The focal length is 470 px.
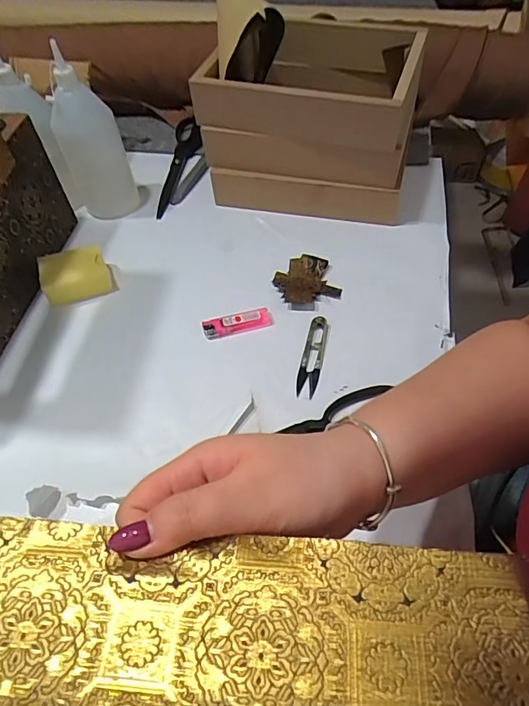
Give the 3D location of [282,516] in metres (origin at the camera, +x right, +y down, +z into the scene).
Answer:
(0.008, 0.074, 0.207)

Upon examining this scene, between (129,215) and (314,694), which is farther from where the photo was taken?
(129,215)

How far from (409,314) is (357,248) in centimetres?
12.1

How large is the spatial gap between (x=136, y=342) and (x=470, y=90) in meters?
0.607

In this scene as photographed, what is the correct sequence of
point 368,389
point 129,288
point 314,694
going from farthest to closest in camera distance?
point 129,288
point 368,389
point 314,694

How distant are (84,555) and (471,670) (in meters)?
0.162

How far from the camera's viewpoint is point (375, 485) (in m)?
0.236

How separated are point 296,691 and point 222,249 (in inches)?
20.95

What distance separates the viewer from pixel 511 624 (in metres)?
0.171

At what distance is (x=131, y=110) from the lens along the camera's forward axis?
81.3 cm

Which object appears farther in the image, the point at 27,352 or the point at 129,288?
the point at 129,288

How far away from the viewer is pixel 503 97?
71.7 centimetres

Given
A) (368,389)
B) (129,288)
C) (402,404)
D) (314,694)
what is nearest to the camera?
(314,694)

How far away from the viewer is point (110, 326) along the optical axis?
554 millimetres

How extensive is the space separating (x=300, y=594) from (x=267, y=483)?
0.158 feet

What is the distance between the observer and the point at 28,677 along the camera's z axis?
0.562ft

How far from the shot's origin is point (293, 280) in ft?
1.874

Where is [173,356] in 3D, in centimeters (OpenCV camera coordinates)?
(-10.0, 0.5, 52.0)

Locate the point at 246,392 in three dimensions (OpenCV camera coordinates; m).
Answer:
(-0.018, 0.041, 0.483)

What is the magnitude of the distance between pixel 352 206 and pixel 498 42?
34.4 centimetres

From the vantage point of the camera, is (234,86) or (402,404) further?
(234,86)

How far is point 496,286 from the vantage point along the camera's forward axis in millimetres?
1505

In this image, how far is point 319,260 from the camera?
0.590 metres
